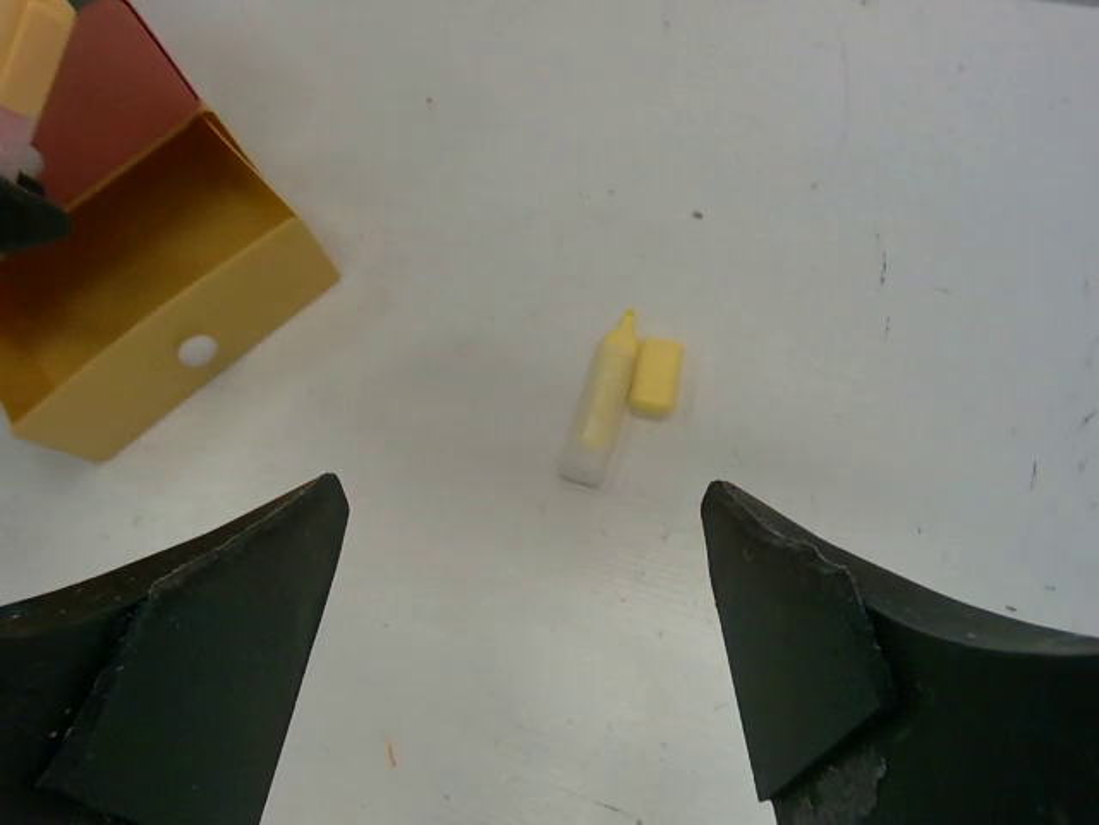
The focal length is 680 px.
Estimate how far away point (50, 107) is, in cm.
33.0
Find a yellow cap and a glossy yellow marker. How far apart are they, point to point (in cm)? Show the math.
Yellow cap: pixel (655, 391), depth: about 35.6 cm
Glossy yellow marker: pixel (586, 456), depth: about 35.4 cm
Gap in the image plane: about 5.0 cm
Depth gap = 35.6 - 35.4 = 0.2 cm
Distance = sqrt(gap in the image plane^2 + depth gap^2) = sqrt(5.0^2 + 0.2^2) = 5.0 cm
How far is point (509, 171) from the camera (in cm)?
43.7
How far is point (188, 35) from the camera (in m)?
0.517
